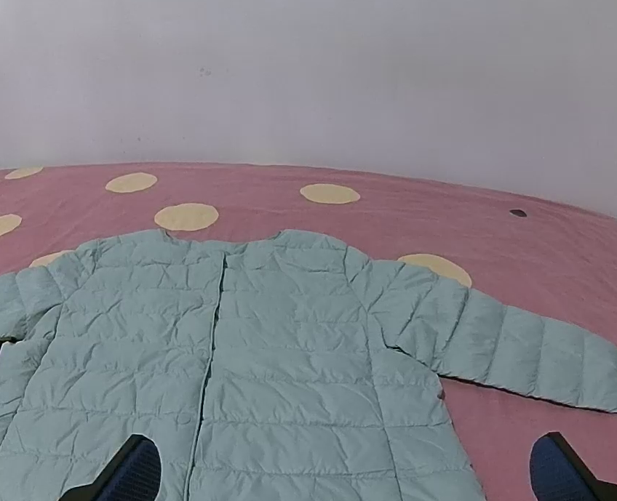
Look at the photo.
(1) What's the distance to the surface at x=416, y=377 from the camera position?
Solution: 345 millimeters
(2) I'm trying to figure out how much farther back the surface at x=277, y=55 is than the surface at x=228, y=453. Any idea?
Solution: 503 millimeters
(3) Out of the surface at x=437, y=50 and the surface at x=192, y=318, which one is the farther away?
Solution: the surface at x=437, y=50
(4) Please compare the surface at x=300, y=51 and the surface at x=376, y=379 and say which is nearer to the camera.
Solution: the surface at x=376, y=379
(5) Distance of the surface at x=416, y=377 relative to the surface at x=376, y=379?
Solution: 34 millimeters
